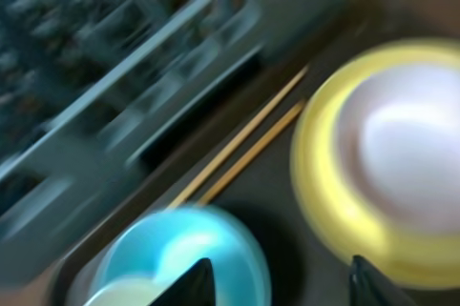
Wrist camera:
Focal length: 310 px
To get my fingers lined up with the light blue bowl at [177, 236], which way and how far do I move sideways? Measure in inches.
left: 3.0 inches
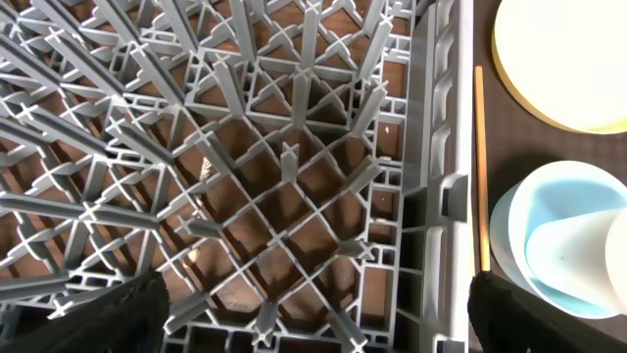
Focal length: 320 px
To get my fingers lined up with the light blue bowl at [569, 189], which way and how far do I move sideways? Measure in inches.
right: 8.5 inches
